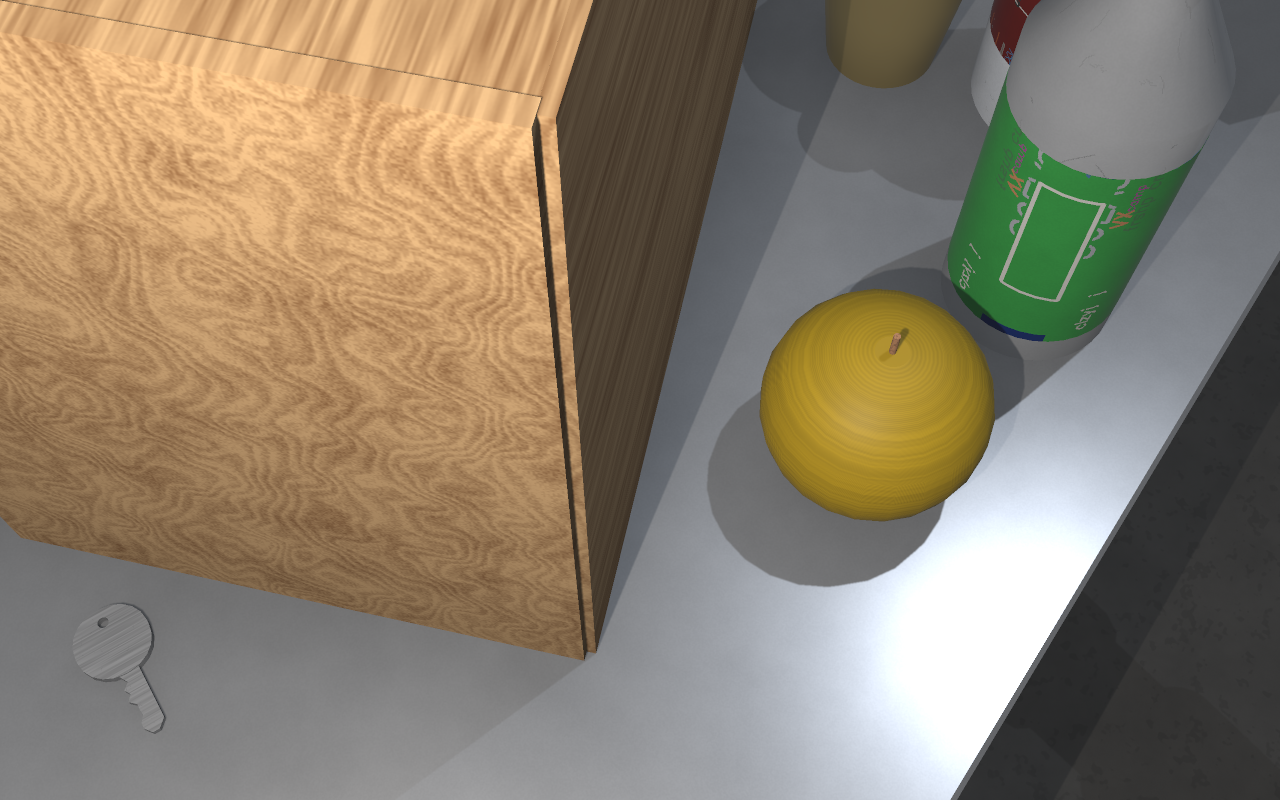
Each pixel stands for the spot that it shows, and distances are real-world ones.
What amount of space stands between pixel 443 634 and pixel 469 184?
0.284 m

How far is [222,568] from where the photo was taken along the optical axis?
523mm

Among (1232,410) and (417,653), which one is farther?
(1232,410)

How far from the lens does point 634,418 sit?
0.496 metres

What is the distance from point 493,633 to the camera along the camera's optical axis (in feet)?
1.704

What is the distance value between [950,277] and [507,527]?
0.241 m

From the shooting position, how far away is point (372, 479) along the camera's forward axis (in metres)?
0.418

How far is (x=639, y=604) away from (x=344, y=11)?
1.005 ft

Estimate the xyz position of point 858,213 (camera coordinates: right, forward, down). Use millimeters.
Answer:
(92, 616, -79)

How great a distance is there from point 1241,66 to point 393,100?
1.680 feet

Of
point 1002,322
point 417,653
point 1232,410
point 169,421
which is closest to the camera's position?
point 169,421

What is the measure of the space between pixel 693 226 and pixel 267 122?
0.315 meters

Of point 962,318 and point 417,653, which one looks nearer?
point 417,653

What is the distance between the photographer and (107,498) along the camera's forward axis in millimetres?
484

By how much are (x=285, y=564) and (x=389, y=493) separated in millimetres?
98

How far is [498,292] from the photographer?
1.016 ft

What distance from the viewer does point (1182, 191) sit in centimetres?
62.1

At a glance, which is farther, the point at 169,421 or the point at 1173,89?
the point at 1173,89

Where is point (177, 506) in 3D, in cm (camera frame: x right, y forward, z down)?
(-15.1, 47.5, 3.5)

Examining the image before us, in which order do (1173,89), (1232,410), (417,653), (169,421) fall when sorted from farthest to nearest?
(1232,410) > (417,653) > (1173,89) > (169,421)

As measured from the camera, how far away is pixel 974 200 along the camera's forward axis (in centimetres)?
54.0

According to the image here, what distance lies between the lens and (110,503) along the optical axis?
48.8 centimetres

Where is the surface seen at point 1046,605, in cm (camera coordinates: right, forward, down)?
(14.9, 53.4, 7.5)
